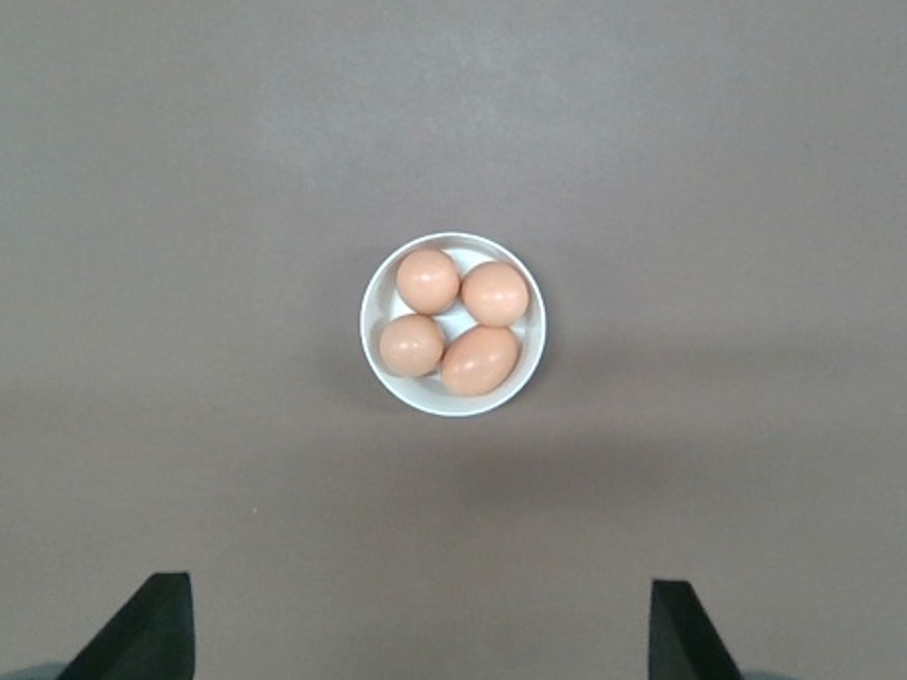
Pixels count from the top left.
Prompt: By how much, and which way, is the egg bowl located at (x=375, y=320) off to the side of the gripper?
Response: 5.5 centimeters left

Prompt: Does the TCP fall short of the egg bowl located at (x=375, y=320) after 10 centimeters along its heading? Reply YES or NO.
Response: YES

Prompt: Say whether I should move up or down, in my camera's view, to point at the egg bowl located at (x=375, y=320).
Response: up

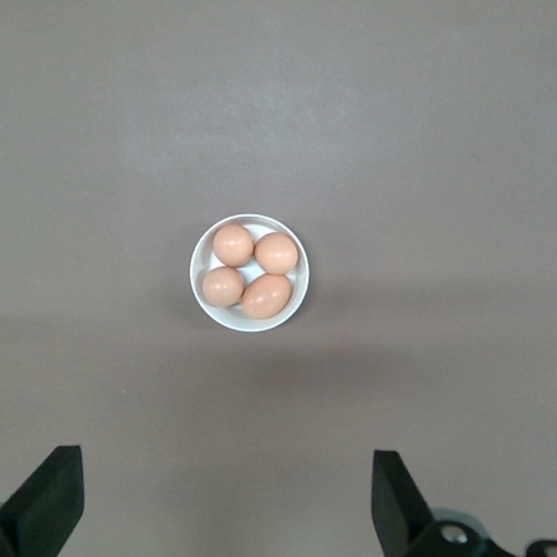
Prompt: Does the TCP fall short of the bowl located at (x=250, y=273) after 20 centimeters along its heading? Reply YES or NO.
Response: YES

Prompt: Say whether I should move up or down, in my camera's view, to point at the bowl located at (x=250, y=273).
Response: up

